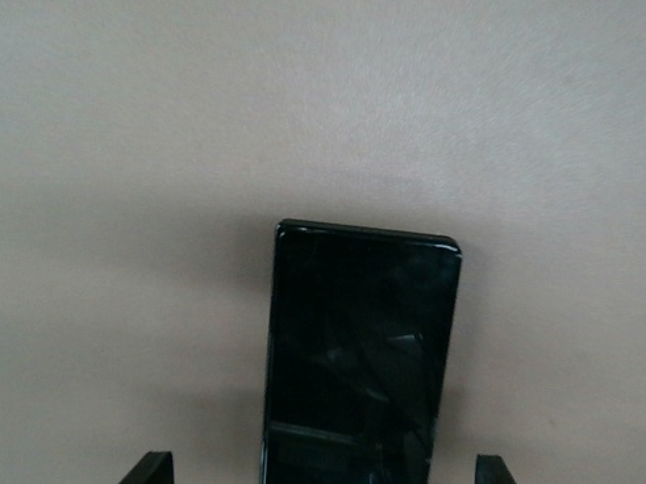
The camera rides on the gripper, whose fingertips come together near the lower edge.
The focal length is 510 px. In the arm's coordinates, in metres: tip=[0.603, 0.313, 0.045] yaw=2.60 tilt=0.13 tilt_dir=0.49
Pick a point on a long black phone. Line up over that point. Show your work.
Long black phone: at (357, 392)
Where the gripper would land: (338, 410)
Gap right in the picture ≈ 0.007 m
Gap up in the picture ≈ 0.008 m
Picture right, in the arm's axes = (cos(yaw), sin(yaw)) = (cos(2.60), sin(2.60)) = (-0.857, 0.516)
Picture up, in the arm's axes = (-sin(yaw), cos(yaw)) = (-0.516, -0.857)
Move = gap right × picture right + gap up × picture up = 0.007 × (-0.857, 0.516) + 0.008 × (-0.516, -0.857) = (-0.010, -0.003) m
New position = tip + move = (0.603, 0.313) + (-0.010, -0.003) = (0.593, 0.310) m
Distance to move = √((-0.010)² + (-0.003)²) = 0.010 m
Lined up already (within 0.02 m)? 0.010 < 0.02, so yes
